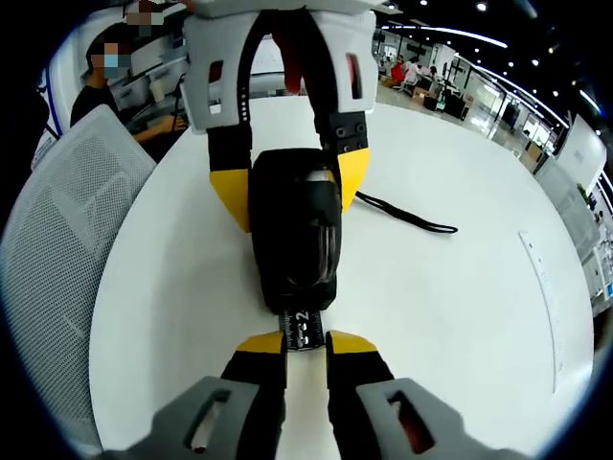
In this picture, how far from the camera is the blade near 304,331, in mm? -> 115
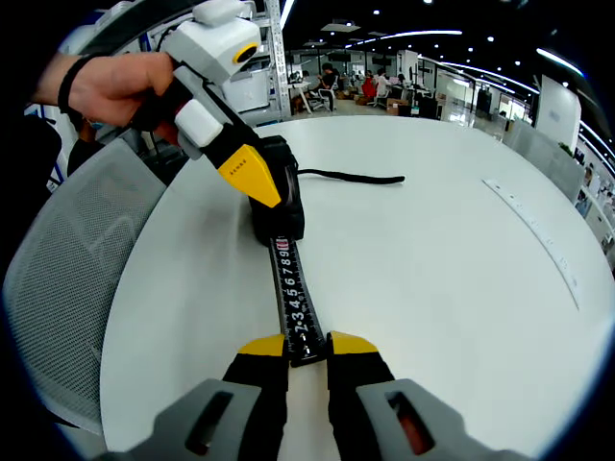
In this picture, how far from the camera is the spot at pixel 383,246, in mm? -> 181
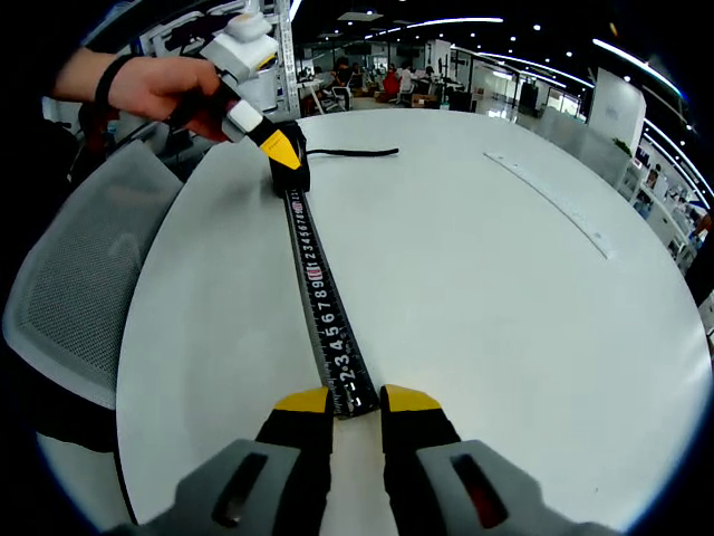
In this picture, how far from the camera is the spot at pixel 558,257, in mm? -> 192
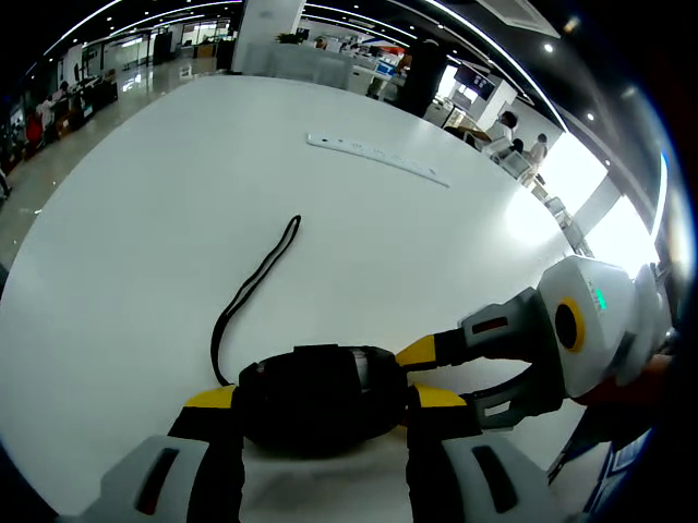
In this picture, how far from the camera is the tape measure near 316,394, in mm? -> 82
